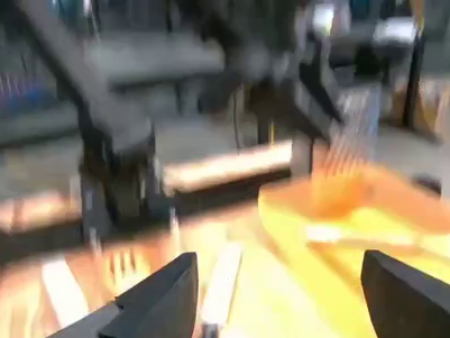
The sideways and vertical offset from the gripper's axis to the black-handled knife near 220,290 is 5 centimetres to the left and 18 centimetres down.
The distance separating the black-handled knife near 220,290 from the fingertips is 31 centimetres.
